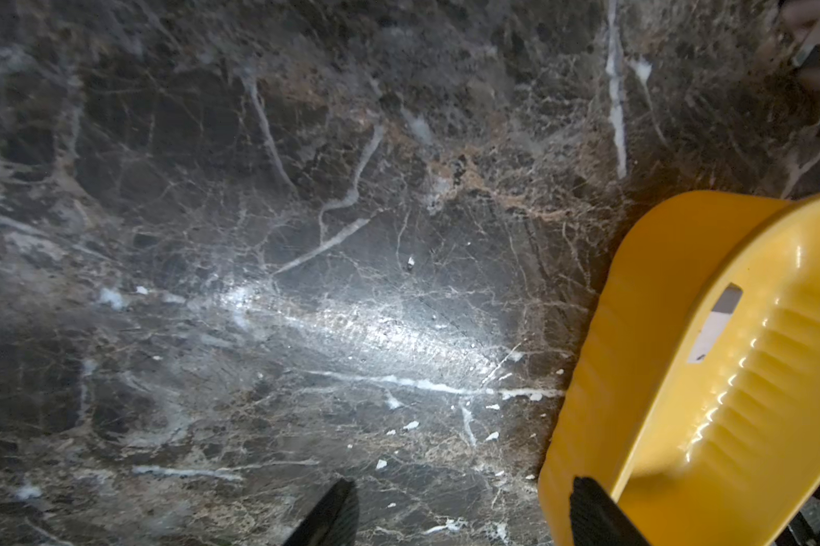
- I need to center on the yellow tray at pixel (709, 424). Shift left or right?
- right
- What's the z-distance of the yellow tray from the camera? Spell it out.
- ten inches
